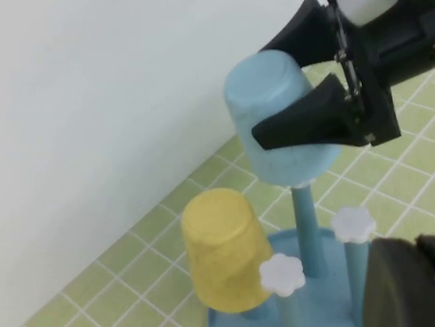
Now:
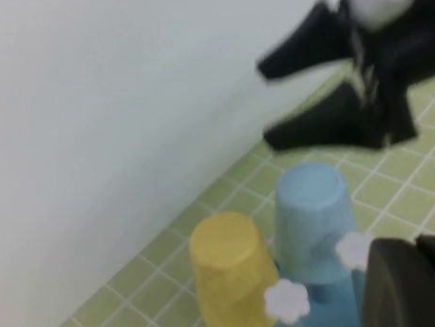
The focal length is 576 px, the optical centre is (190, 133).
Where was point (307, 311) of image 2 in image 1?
[302, 283]
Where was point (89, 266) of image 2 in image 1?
[80, 242]
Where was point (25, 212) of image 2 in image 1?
[15, 186]
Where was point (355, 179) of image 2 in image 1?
[346, 157]
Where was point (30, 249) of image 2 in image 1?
[20, 224]
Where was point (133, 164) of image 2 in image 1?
[125, 140]
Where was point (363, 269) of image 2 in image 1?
[356, 243]
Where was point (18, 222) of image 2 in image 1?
[8, 196]
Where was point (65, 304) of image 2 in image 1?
[55, 279]
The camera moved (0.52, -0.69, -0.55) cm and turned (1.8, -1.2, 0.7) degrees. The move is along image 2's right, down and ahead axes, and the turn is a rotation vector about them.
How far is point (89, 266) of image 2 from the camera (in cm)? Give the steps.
Match in image 1: (80, 242)
Lens distortion: small
Without the rotation = (80, 242) rotated by (-1.8, 1.2, -0.7) degrees = (93, 262)
Shift in x = 93 − 89 = 4 px, too small to triangulate
Depth ≈ 65.9 cm
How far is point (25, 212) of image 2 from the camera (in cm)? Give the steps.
Match in image 1: (15, 186)
Lens distortion: small
Without the rotation = (15, 186) rotated by (-1.8, 1.2, -0.7) degrees = (28, 206)
Shift in y = 206 − 212 = -6 px, too small to triangulate
Depth ≈ 56.7 cm
